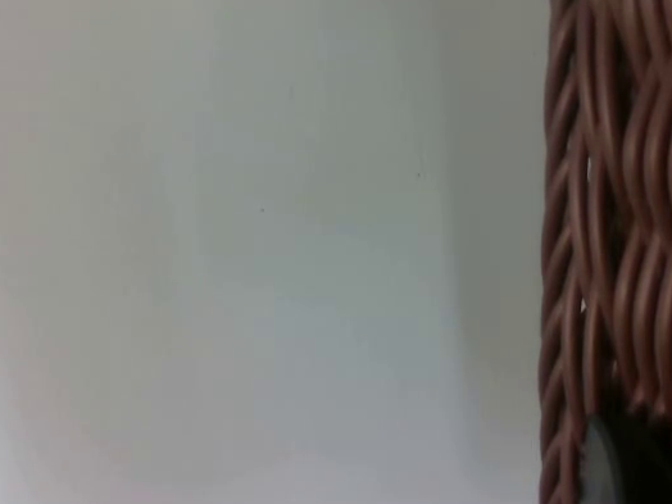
How much distance separates the camera from the spot at pixel [126, 85], in centimetres?
roughly 24.5 centimeters
Report the depth value at the spot at pixel [309, 382]. (in centimetres)
roughly 27.4 centimeters
what is distance between the spot at pixel [3, 264] and the spot at pixel [126, 85]
(in centimetres)
roughly 6.5 centimeters
What's the camera's distance to the spot at pixel [304, 112], in centimetres?
roughly 26.7 centimeters
closer one? the spot at pixel [82, 409] / the spot at pixel [505, 5]
the spot at pixel [82, 409]
